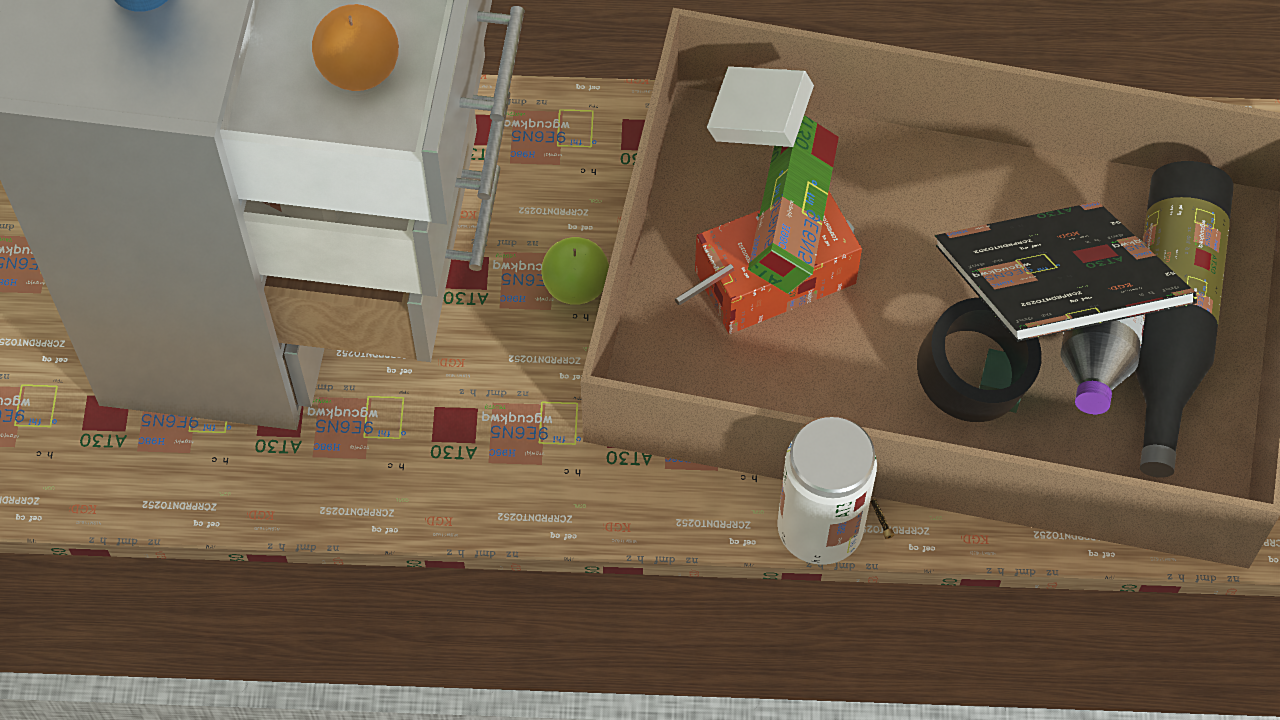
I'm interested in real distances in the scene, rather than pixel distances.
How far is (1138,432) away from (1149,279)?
203mm

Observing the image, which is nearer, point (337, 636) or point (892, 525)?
point (892, 525)

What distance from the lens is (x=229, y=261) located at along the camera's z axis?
76.27 inches

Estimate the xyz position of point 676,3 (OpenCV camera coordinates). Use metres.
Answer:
(0.053, -0.518, 3.542)

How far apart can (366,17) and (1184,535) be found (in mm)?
832

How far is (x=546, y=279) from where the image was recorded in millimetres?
2235

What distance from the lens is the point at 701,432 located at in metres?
2.133

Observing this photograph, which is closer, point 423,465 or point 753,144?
point 423,465

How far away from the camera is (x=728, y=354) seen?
7.346ft

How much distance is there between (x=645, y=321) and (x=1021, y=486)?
0.388 meters

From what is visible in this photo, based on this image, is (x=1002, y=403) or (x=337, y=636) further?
(x=337, y=636)

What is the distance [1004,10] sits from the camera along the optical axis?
353.7 cm

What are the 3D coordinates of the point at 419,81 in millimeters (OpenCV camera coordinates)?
(-175, -221, 1934)

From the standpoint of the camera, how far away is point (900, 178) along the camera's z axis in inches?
91.60

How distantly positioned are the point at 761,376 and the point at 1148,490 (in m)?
0.375

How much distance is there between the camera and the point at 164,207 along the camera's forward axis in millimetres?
1874

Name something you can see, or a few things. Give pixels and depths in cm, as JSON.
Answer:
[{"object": "box", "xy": [794, 208], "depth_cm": 218.1}]

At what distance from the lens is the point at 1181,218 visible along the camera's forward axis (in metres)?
2.220
